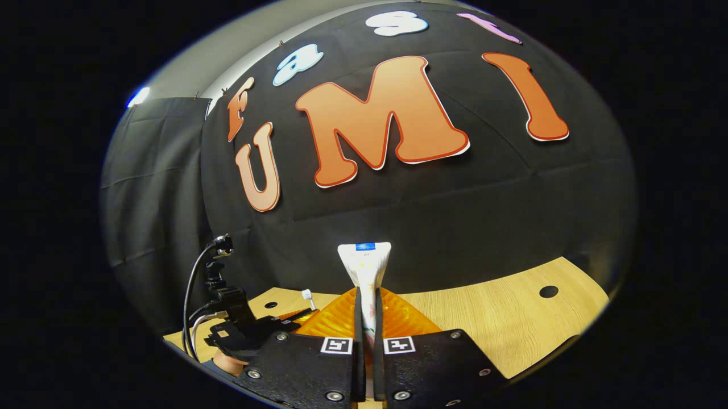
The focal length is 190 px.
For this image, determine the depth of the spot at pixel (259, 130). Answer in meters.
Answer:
Around 0.443 meters.
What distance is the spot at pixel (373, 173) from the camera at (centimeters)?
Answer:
Around 34.4 centimeters.
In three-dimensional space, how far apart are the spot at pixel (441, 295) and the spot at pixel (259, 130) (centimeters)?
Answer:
Around 72.7 centimeters.
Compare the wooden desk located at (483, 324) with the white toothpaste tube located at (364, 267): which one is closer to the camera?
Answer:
The white toothpaste tube.
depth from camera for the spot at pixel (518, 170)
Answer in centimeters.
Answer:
Around 23.0 centimeters.
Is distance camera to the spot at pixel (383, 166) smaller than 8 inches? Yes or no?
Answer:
No.
